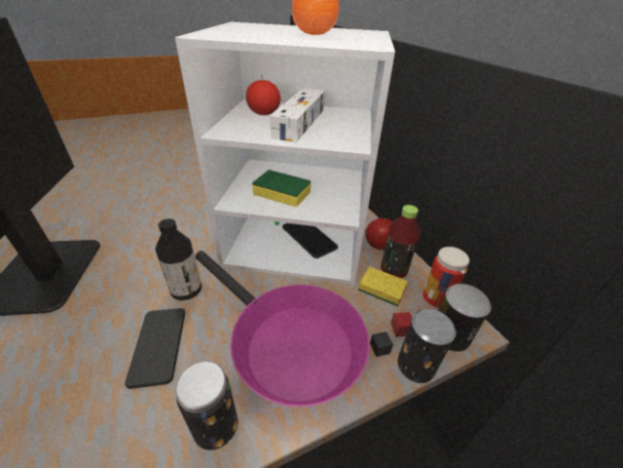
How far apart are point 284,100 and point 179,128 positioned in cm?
87.7

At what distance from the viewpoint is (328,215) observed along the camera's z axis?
65.0 cm

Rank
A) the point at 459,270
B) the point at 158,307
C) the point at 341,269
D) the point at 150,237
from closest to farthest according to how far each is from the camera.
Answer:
the point at 459,270 → the point at 158,307 → the point at 341,269 → the point at 150,237

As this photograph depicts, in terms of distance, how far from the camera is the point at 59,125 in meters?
1.397

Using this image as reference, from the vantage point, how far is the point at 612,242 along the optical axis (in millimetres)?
603

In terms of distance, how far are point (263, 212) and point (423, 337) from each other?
1.226 feet

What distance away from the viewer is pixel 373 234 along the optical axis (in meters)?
0.780

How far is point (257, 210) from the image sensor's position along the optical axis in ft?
2.157

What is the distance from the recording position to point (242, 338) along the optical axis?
0.578 meters

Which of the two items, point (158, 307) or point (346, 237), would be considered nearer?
point (158, 307)

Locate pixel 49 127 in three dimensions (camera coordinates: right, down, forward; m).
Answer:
(-0.604, -0.245, 0.742)

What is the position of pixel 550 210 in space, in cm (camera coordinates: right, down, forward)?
(51.3, -5.1, 69.1)

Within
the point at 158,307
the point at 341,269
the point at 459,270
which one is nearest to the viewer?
the point at 459,270

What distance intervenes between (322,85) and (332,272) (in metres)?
0.414

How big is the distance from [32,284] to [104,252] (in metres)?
0.146

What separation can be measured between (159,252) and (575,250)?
2.722 ft

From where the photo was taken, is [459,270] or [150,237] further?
[150,237]

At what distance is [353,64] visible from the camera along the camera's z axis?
0.670m

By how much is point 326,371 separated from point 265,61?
0.634 metres

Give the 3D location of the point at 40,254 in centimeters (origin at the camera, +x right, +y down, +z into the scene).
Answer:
(-55.7, 4.3, 66.2)

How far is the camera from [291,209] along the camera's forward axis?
0.665 m

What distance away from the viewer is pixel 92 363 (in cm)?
55.6
